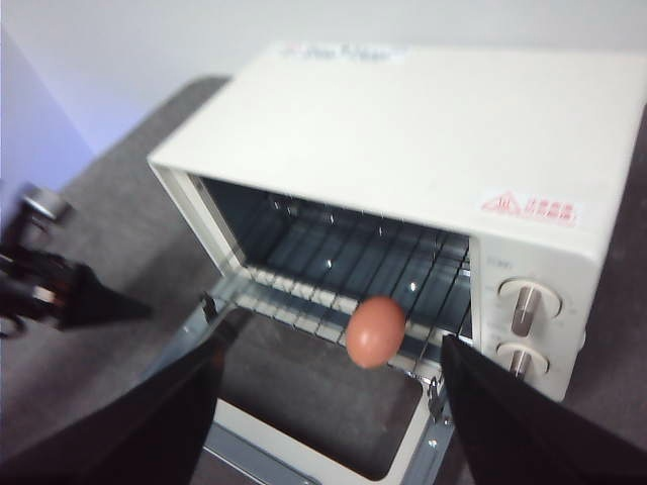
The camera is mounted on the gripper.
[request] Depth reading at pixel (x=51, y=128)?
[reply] 118.4 cm
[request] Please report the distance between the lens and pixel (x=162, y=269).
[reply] 60.6 cm
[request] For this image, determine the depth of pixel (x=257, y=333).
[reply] 50.2 cm
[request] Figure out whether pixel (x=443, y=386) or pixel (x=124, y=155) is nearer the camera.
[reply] pixel (x=443, y=386)
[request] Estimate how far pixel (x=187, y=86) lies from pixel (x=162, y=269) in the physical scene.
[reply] 52.3 cm
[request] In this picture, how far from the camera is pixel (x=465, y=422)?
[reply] 10.4 cm
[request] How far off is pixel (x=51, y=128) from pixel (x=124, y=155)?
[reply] 51.4 cm
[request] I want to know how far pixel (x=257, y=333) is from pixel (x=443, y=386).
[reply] 20.7 cm
